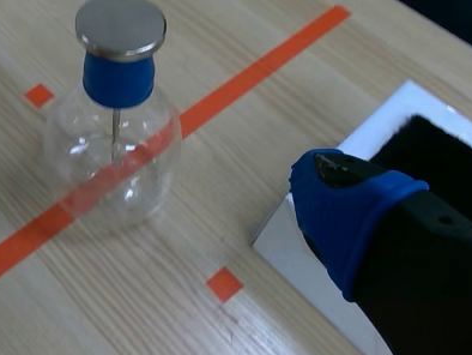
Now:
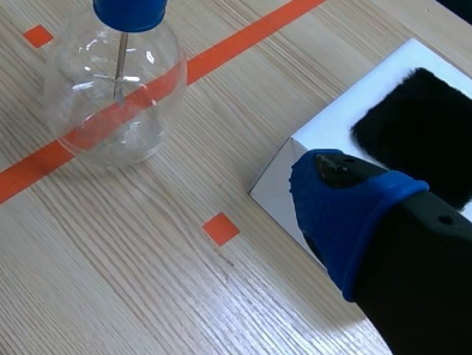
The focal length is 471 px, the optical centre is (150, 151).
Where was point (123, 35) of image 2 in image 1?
[115, 108]
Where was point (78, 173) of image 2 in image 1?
[81, 235]
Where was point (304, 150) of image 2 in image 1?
hidden
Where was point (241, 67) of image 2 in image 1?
[240, 113]
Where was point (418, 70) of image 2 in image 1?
[414, 117]
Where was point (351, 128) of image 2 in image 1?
hidden
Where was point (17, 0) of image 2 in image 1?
[17, 59]
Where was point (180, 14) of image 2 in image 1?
[176, 61]
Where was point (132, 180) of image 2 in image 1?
[135, 239]
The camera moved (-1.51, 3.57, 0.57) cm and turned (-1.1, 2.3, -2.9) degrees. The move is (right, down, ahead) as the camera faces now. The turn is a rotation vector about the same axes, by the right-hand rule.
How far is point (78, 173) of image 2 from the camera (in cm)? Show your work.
In image 1: (81, 235)
Lens distortion: small
Without the rotation = (81, 235) rotated by (1.1, -2.3, 2.9) degrees = (58, 222)
Shift in y = 222 - 173 = 49 px
Pixels from centre = 222 - 151 = 71 px
Depth = (focal length * move down - pixels from centre * move ahead) / shift = (471 * 3.57 - 71 * 0.57) / 49 = (1681.47 - 40.47) / 49 = 1641 / 49 = 33.5 cm
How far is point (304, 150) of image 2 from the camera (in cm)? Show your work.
In image 1: hidden, so can't triangulate
Depth: about 27.2 cm
